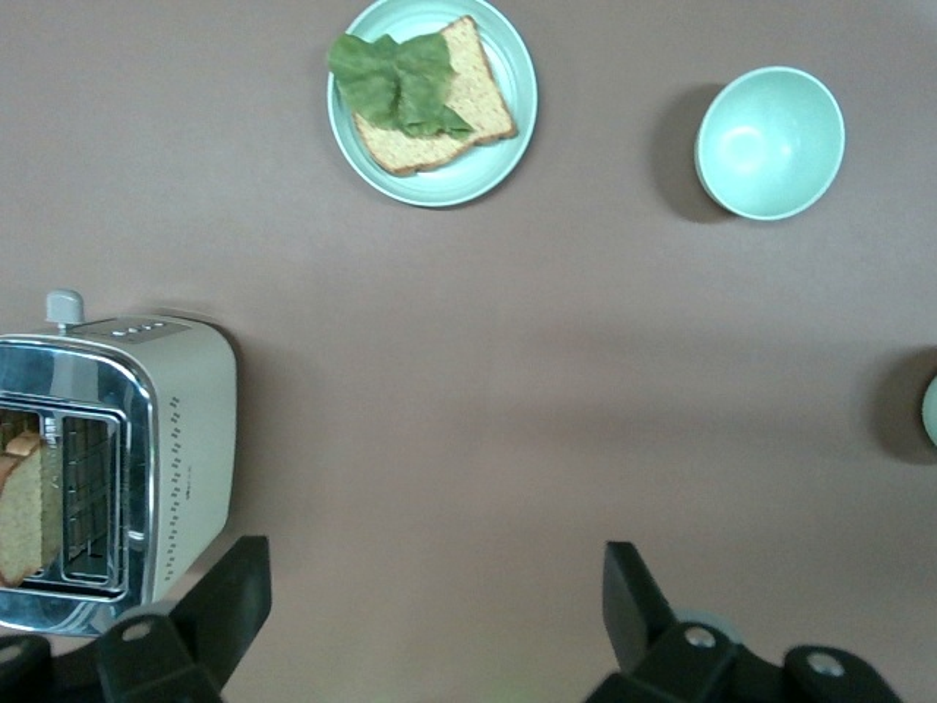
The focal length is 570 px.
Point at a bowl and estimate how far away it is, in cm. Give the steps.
Position in the image: (772, 131)
Edges: (770, 66), (770, 218)
Apparent size = 218 - 66 = 152 px
Real size ~ 13.7 cm
Distance = focal length * real size / apparent size = 570 * 13.7 / 152 = 51.4 cm
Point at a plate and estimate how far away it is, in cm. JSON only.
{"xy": [483, 167], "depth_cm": 56.4}
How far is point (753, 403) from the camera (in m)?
0.62
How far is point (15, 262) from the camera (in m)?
0.58
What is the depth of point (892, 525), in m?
0.64
